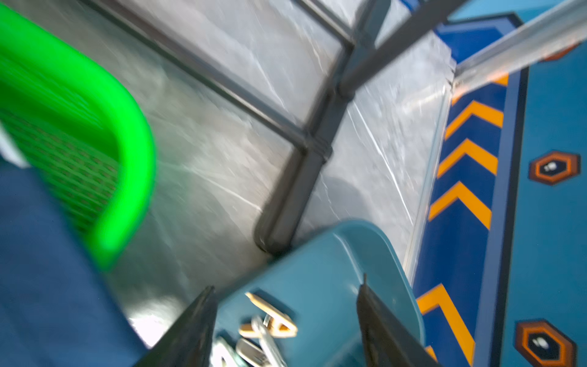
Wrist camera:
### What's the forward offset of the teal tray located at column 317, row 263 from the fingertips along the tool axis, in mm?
~118 mm

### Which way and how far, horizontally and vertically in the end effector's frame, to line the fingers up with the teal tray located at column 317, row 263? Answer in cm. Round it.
Right 3 cm; down 11 cm

